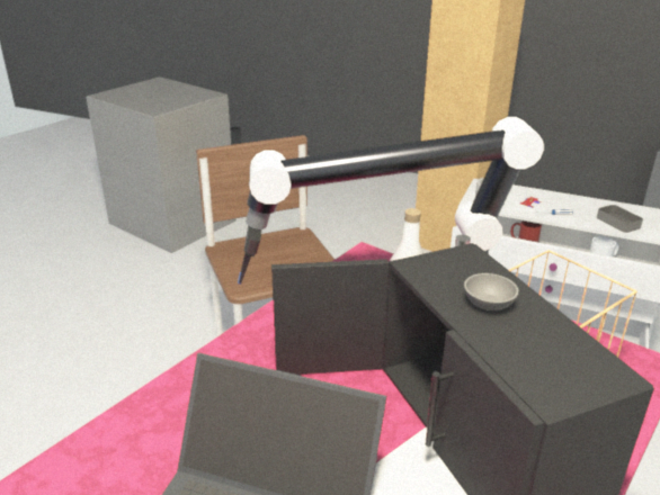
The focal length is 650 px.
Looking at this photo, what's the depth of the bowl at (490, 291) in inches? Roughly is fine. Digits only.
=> 42
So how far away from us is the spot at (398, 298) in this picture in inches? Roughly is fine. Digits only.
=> 48
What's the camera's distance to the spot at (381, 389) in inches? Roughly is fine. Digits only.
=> 49
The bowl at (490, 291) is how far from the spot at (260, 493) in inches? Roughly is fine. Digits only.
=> 19
